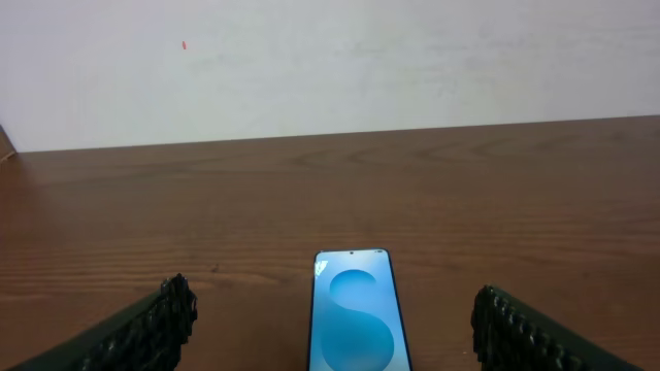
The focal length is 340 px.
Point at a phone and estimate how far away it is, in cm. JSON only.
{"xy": [358, 343], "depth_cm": 25.2}
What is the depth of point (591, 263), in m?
0.320
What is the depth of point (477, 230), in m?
0.368
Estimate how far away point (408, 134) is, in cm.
59.4
